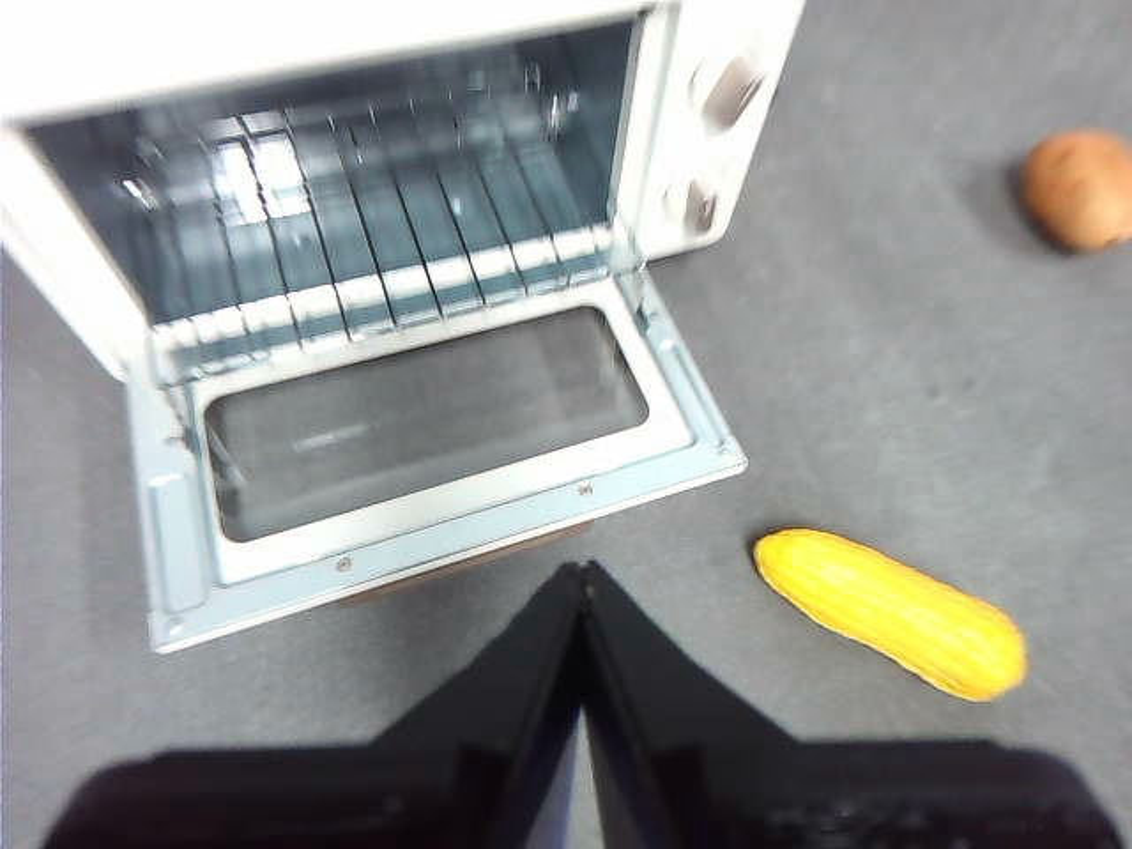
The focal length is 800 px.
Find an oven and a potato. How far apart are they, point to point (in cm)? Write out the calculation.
Oven: pixel (347, 252), depth ≈ 45.5 cm
Potato: pixel (1079, 172), depth ≈ 51.5 cm
Offset in the image plane ≈ 45.5 cm
Depth offset = 51.5 − 45.5 = 6.0 cm
Distance = √(offset in the image plane² + depth offset²) = √(45.5² + 6.0²) = 45.9 cm
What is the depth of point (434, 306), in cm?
45.3
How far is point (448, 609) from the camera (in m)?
0.42
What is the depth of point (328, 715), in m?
0.39
